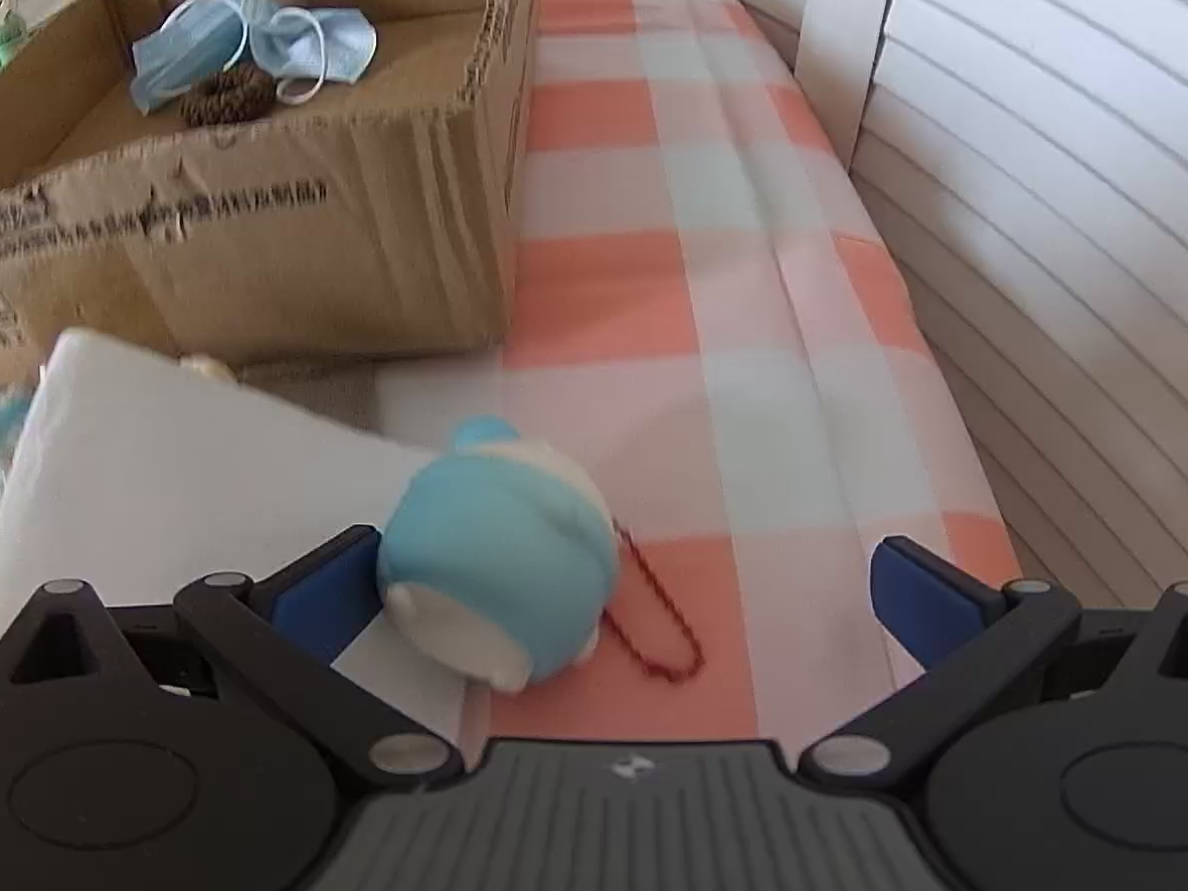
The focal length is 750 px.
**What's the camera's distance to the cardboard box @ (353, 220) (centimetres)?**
16.3 centimetres

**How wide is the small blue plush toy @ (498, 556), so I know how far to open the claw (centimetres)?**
4.2 centimetres

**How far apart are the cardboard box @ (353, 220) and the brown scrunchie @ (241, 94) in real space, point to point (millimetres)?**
167 millimetres

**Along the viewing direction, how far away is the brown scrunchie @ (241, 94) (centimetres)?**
27.0 centimetres

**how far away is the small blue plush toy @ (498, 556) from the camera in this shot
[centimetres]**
12.4 centimetres

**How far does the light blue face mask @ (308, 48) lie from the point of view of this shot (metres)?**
0.304 metres

